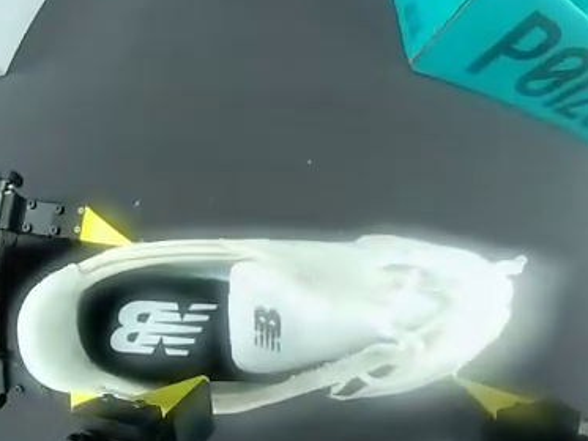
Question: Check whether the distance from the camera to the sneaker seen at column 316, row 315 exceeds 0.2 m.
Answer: nope

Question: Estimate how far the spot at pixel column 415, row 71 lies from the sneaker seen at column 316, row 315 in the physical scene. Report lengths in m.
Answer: 0.260

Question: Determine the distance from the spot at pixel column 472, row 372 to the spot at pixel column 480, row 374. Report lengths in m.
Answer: 0.011

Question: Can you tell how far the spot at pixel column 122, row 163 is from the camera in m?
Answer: 0.221

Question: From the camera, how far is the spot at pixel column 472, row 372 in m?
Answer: 0.236

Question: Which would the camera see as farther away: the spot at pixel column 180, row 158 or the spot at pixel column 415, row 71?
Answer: spot at pixel column 415, row 71

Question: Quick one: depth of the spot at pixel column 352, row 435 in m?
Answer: 0.209

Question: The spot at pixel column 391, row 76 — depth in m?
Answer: 0.278

